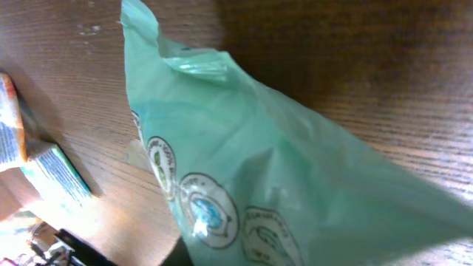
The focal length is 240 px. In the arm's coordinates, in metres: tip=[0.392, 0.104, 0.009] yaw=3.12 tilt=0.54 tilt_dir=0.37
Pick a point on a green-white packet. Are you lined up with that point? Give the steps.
Green-white packet: pixel (244, 163)
Spot straight below the gripper: (254, 188)
Error right in the image ≈ 0.007 m (measured parallel to the ground, though from here the point appears left of the landing spot)
Error up in the image ≈ 0.040 m
Image right, in the arm's axes = (cos(yaw), sin(yaw)) = (cos(3.12), sin(3.12)) = (-1.000, 0.022)
Image up, in the arm's axes = (-sin(yaw), cos(yaw)) = (-0.022, -1.000)
Move = error right × image right + error up × image up = 0.007 × (-1.000, 0.022) + 0.040 × (-0.022, -1.000) = (-0.008, -0.040) m
Target = tip + move = (0.392, 0.104) + (-0.008, -0.040) = (0.384, 0.064) m
Distance to move = √((-0.008)² + (-0.040)²) = 0.041 m
Lined up (within 0.02 m)? 0.041 ≥ 0.02, so no
